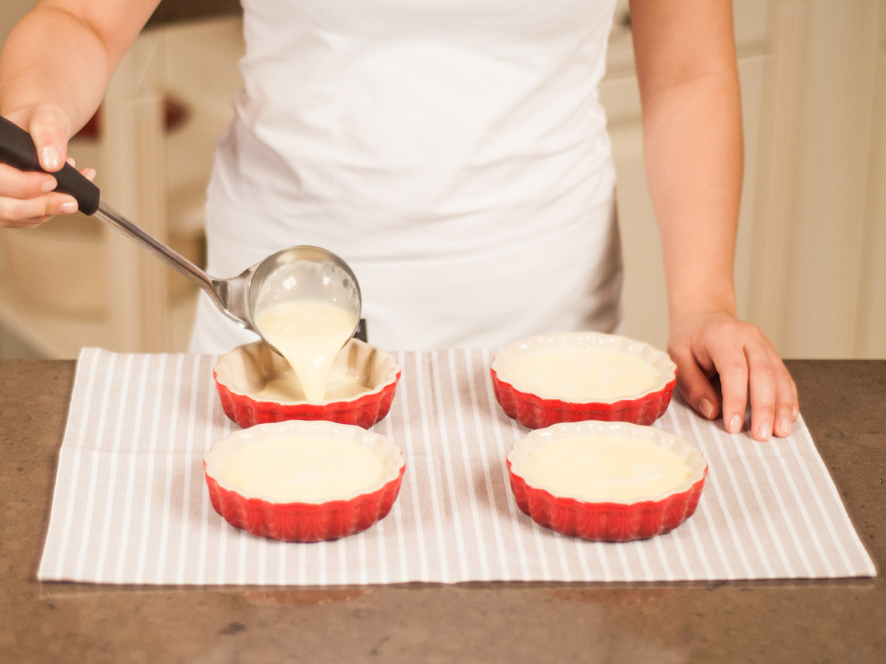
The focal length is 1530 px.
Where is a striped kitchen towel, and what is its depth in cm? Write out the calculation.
Location: (434, 509)
Edge pixels: (62, 472), (856, 534)
Apparent span = sqrt((856 - 62)^2 + (534 - 472)^2) = 796 px
True span ≈ 48.5 cm
Distance from the camera = focal length * true span / apparent span = 1530 * 48.5 / 796 = 93.2 cm
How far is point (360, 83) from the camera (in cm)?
115.5
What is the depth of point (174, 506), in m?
0.93
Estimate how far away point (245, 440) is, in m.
0.96
